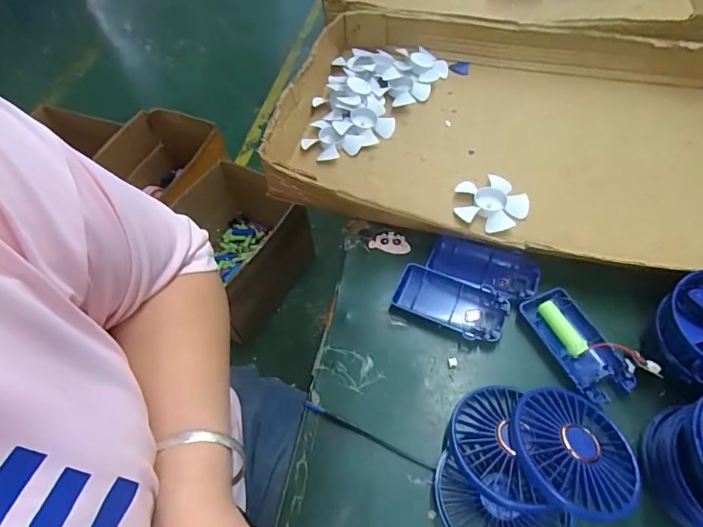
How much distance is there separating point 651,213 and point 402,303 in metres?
0.256

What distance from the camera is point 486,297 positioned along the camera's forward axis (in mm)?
385

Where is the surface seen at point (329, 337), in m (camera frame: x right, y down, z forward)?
(-0.018, 0.063, 0.385)

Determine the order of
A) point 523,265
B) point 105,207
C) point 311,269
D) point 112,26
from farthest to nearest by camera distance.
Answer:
1. point 112,26
2. point 311,269
3. point 523,265
4. point 105,207

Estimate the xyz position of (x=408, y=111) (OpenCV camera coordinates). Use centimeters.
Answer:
(6.9, -18.2, 54.1)

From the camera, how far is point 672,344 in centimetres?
32.9

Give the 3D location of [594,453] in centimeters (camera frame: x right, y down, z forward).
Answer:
(15.9, 12.5, 29.6)

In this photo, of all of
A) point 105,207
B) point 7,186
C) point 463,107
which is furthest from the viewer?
point 463,107

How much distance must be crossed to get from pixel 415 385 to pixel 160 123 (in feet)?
3.997

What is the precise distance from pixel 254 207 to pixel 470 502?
3.640 feet

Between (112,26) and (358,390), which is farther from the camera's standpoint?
(112,26)

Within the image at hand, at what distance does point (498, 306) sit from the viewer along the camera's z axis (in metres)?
0.380

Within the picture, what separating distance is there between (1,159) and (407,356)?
293 millimetres

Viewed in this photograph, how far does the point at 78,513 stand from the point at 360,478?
18.0 cm

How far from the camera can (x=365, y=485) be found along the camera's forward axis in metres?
0.320

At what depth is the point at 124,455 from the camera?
0.233m

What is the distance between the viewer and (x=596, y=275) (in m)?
0.411

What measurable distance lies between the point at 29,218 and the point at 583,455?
13.77 inches

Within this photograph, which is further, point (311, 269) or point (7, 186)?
point (311, 269)

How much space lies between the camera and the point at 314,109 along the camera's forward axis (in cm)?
54.9

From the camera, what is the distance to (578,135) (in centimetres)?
49.7

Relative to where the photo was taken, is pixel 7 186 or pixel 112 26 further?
pixel 112 26

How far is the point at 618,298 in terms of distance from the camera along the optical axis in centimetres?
39.7
